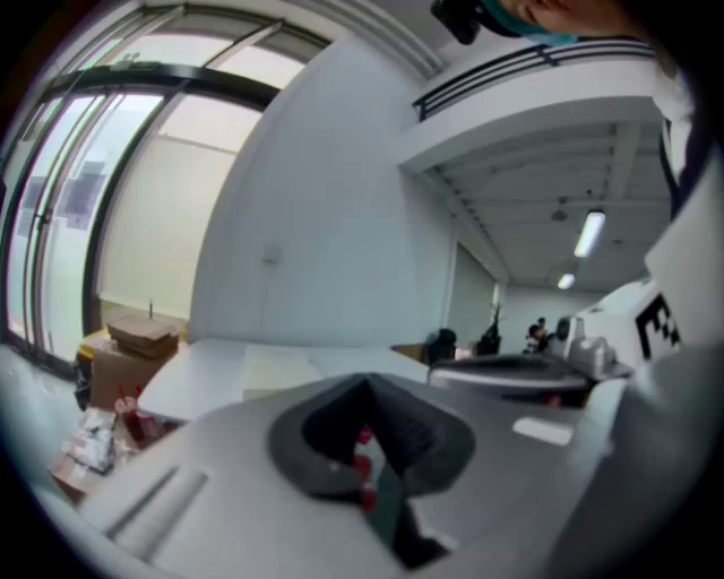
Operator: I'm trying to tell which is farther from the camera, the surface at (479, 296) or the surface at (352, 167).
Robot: the surface at (479, 296)
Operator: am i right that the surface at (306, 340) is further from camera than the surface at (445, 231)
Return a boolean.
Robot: false
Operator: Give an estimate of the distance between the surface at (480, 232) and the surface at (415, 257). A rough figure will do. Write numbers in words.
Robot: one hundred seventy-seven centimetres
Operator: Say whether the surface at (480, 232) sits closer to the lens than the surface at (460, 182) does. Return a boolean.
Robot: false
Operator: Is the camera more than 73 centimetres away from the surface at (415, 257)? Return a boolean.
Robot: true
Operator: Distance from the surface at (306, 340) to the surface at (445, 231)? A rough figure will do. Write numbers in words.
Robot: one hundred ninety-six centimetres
